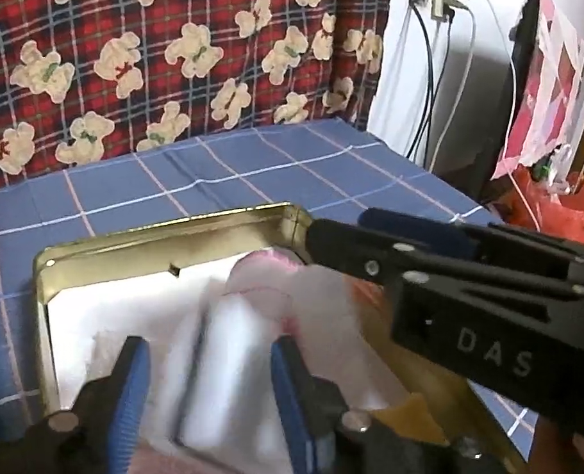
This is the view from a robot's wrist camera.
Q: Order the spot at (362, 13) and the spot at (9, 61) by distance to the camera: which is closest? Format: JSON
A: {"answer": "spot at (9, 61)"}
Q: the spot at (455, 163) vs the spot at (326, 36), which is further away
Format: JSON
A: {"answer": "spot at (455, 163)"}
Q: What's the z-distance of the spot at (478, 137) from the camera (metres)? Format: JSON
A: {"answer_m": 0.932}
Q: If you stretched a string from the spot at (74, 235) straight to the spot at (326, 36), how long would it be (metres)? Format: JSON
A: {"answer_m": 0.473}
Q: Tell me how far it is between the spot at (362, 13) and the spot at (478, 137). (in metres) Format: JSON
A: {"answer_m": 0.559}
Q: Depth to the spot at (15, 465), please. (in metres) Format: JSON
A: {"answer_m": 0.054}
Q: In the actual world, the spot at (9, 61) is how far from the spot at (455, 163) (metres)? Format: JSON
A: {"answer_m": 0.968}
